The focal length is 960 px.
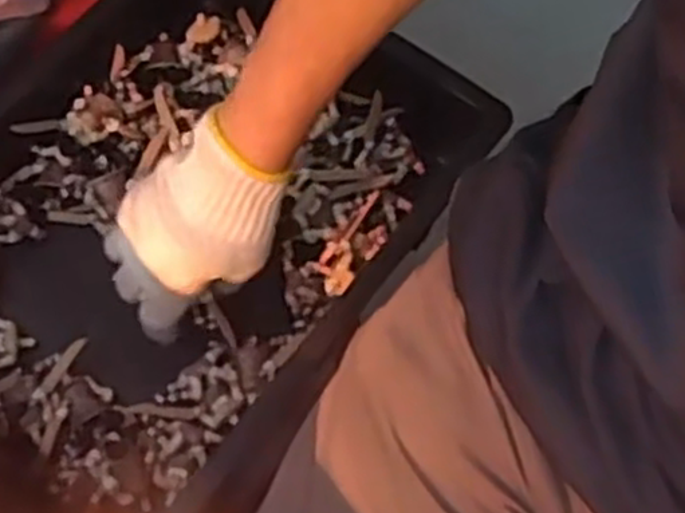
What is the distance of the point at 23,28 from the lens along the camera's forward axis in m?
0.77

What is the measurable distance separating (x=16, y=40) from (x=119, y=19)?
8.8cm

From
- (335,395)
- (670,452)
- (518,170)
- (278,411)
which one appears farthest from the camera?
(278,411)

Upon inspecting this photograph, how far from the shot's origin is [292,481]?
1.947 ft

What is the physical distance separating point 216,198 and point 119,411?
0.619ft

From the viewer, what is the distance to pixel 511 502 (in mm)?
537

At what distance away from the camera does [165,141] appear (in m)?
0.73

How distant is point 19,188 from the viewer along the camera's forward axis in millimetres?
722

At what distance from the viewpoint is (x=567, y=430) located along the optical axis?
0.49 meters

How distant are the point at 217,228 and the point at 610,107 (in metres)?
0.26

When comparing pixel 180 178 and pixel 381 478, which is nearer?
pixel 381 478

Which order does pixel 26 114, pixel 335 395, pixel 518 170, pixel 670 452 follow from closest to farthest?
1. pixel 670 452
2. pixel 518 170
3. pixel 335 395
4. pixel 26 114

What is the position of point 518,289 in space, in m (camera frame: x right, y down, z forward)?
(0.087, 0.017, 0.494)

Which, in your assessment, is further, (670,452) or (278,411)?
(278,411)

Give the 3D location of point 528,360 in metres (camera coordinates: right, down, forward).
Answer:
(0.092, 0.052, 0.492)

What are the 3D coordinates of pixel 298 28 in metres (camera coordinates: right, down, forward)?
(-0.024, -0.122, 0.512)

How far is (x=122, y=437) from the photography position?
670 mm

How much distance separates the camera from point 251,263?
0.63 m

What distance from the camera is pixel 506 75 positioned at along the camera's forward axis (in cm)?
127.4

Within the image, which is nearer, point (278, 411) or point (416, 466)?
point (416, 466)

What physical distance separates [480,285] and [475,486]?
0.365 ft

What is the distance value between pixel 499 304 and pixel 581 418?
0.223ft

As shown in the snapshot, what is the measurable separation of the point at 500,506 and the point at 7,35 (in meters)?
0.53
